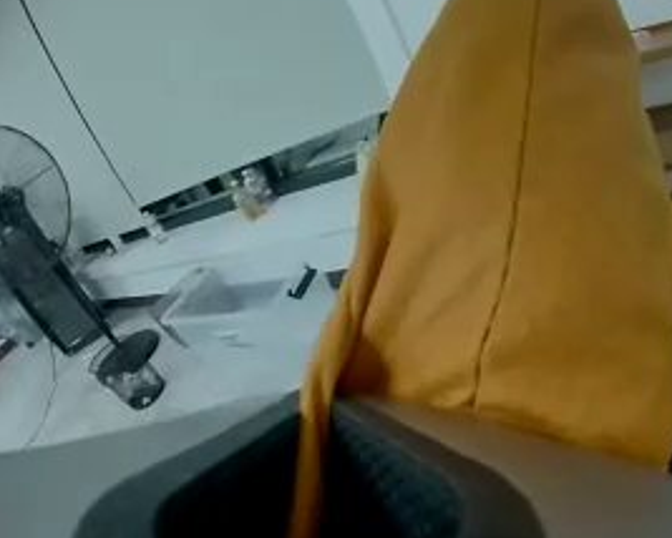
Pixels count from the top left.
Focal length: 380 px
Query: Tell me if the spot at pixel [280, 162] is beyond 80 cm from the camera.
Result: yes
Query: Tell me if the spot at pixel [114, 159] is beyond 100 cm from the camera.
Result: yes
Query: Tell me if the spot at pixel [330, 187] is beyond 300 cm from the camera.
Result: no
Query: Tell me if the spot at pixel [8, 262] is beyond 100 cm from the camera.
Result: yes
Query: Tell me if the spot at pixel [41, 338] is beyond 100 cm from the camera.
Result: yes
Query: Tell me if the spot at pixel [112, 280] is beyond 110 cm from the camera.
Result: yes
